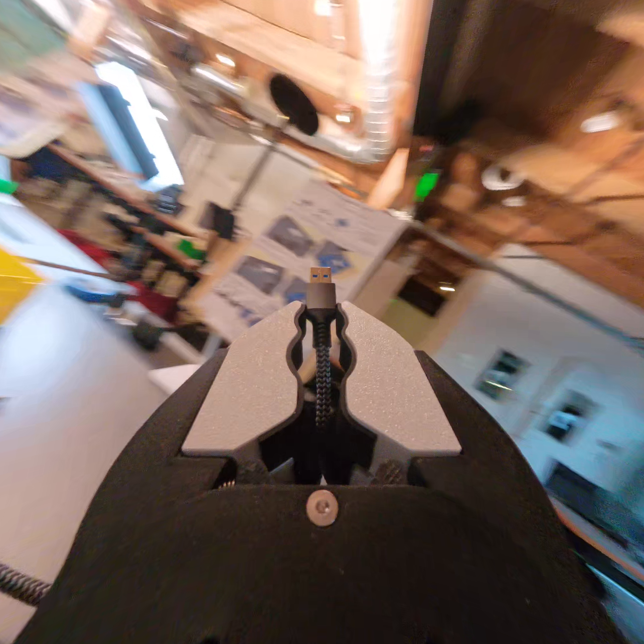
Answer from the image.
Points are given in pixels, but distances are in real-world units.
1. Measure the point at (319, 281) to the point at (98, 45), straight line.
Straight line: 625.7 centimetres.
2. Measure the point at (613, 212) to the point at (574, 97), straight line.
Straight line: 107.1 centimetres.
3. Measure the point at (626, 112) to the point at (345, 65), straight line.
Straight line: 257.9 centimetres.
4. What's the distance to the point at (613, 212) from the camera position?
I'd estimate 247.1 centimetres.
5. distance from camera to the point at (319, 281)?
13.8 centimetres, roughly.
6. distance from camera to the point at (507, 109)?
About 255.1 centimetres.
